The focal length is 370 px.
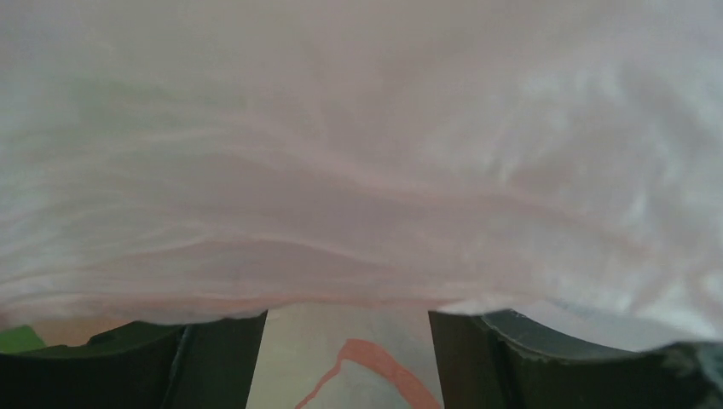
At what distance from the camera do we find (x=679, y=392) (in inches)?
1.37

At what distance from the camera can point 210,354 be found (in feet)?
0.289

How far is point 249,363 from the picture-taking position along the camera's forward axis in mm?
119

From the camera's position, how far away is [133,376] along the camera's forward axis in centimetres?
5.9

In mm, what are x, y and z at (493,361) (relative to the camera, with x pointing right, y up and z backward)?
(25, -31, -73)

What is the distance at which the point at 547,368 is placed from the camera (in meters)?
0.052

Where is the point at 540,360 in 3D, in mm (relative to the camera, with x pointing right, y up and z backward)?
(27, -24, -56)

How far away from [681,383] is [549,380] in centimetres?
1.9

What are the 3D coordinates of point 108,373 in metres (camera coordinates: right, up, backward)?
(-0.038, -0.024, -0.053)

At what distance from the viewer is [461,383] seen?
0.314ft

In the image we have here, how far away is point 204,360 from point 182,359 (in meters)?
0.011

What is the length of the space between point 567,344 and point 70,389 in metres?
0.082

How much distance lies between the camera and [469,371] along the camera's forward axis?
89 mm

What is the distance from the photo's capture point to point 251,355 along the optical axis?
0.393ft

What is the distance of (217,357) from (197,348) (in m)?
0.014

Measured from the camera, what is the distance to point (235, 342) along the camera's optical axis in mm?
106
